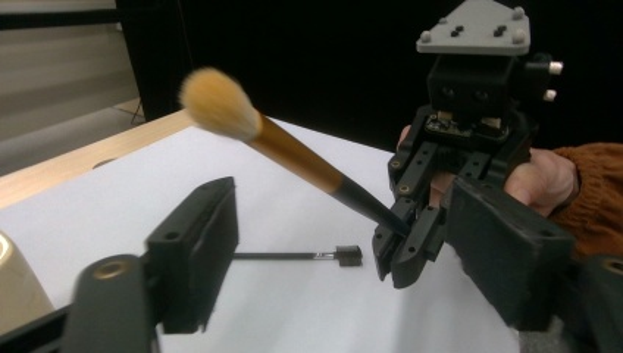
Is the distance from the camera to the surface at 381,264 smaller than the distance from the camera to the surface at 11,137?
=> Yes
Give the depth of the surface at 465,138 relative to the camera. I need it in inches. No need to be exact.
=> Roughly 8 inches
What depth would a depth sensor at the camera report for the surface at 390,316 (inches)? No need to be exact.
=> Roughly 11 inches
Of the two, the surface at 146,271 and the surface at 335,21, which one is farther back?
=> The surface at 335,21
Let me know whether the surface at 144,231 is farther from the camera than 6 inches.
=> Yes
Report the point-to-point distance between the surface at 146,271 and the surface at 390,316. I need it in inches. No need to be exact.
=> Roughly 10 inches
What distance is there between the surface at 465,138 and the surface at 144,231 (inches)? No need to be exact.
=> Roughly 12 inches
